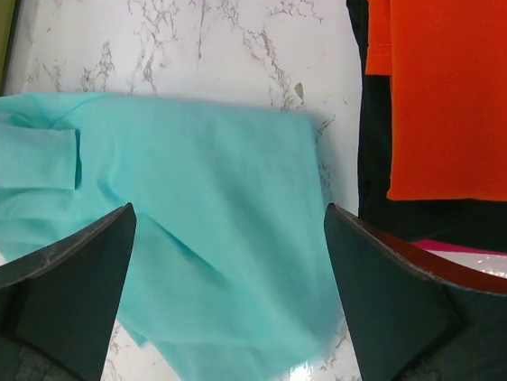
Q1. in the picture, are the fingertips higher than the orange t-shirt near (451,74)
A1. no

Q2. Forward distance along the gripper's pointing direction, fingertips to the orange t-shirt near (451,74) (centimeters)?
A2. 7.1

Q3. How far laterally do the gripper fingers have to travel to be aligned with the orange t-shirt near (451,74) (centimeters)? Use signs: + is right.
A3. +11.5

